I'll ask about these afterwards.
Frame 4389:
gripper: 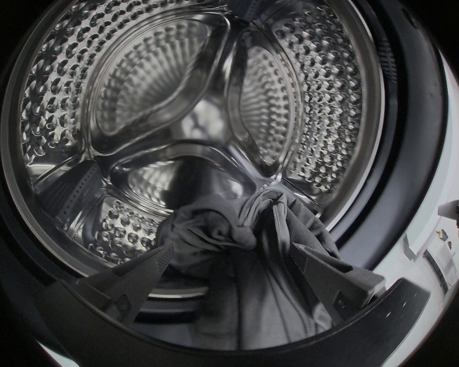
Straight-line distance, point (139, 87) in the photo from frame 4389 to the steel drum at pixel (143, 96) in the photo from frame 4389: 0.018m.
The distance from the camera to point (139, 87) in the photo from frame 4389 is 0.154m.
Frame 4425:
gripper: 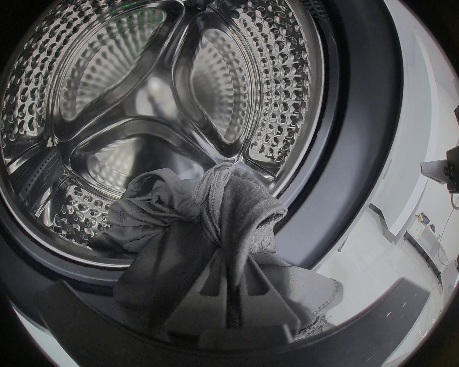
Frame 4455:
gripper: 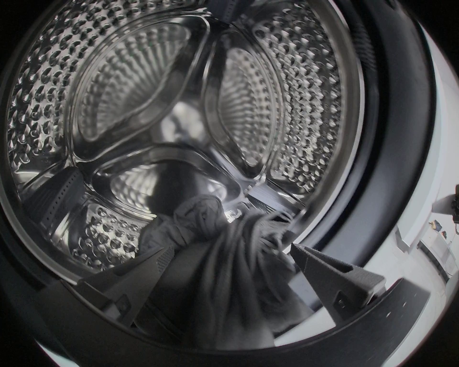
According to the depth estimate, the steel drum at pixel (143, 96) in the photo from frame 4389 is 0.163m from the camera.
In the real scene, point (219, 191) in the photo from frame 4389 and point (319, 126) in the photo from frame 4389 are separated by 0.295m, point to point.
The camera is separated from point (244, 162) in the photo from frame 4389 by 0.301m.
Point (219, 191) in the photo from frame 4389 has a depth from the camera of 0.333m.
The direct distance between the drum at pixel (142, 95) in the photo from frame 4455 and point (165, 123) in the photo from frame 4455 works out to 0.066m.
